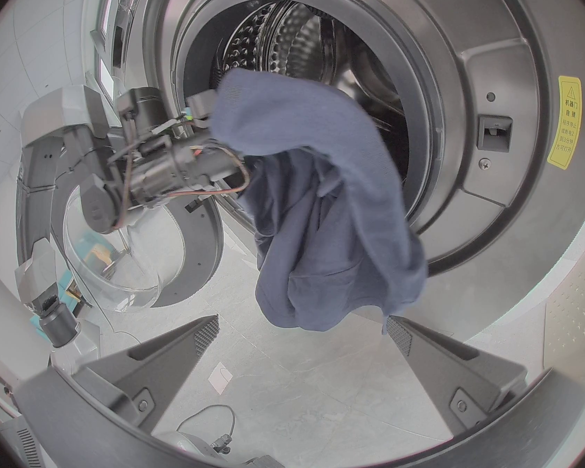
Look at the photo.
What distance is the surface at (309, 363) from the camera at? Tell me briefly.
Seen from the camera, the surface at (309, 363) lies at a depth of 42.3 cm.
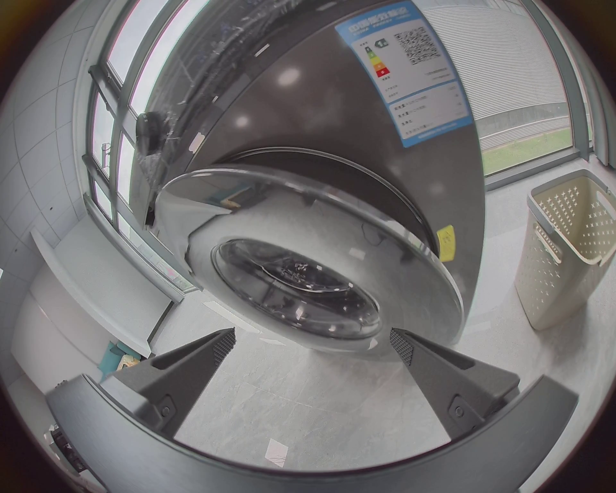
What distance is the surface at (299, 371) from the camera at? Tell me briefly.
Seen from the camera, the surface at (299, 371) lies at a depth of 60.9 cm.
